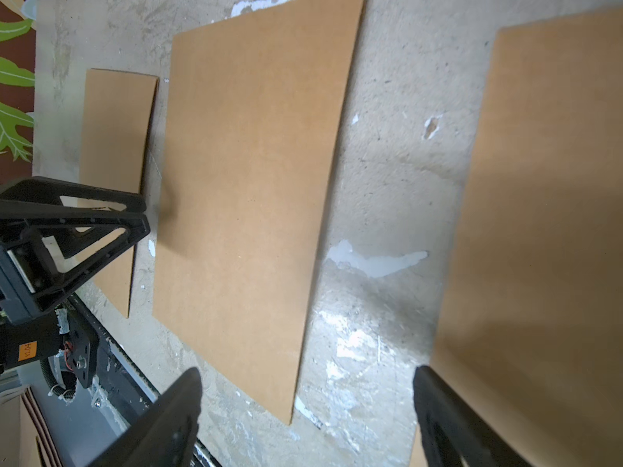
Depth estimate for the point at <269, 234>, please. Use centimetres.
In this image, the depth of the point at <269, 234> is roughly 17.3cm.
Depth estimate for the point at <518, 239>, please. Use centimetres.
In this image, the depth of the point at <518, 239> is roughly 10.2cm.
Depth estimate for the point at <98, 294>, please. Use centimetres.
In this image, the depth of the point at <98, 294> is roughly 33.1cm.
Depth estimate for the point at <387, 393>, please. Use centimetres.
In this image, the depth of the point at <387, 393> is roughly 13.4cm.
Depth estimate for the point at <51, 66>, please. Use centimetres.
In this image, the depth of the point at <51, 66> is roughly 40.7cm.
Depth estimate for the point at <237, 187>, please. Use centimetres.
In this image, the depth of the point at <237, 187> is roughly 18.7cm.
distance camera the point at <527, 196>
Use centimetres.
The point at <527, 196> lies at roughly 10.1cm from the camera.
